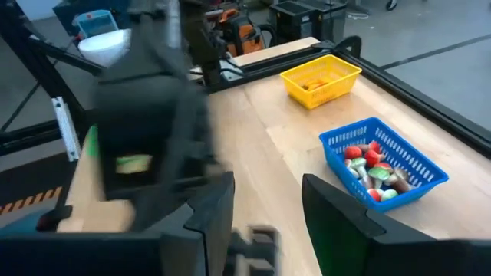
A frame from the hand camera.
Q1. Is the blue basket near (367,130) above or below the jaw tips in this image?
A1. above

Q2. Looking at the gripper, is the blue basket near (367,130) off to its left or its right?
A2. right

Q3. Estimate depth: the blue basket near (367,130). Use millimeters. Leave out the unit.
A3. 440

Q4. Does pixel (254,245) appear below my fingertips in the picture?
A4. yes

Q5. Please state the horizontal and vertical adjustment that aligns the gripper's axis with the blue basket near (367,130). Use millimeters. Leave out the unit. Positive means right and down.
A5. (202, 85)

